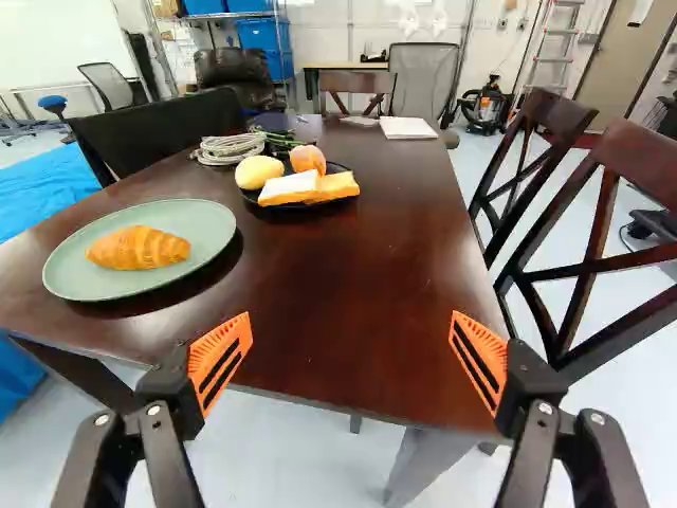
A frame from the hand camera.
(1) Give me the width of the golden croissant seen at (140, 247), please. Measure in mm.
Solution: around 62 millimeters
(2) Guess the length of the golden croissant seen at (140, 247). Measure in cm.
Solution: around 14 centimeters
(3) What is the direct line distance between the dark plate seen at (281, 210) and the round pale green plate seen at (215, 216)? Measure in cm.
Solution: around 11 centimeters
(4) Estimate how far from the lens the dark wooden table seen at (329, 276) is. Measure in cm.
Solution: around 34 centimeters
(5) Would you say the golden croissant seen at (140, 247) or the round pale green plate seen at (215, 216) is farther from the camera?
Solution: the round pale green plate
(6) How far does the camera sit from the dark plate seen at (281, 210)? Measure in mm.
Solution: around 470 millimeters
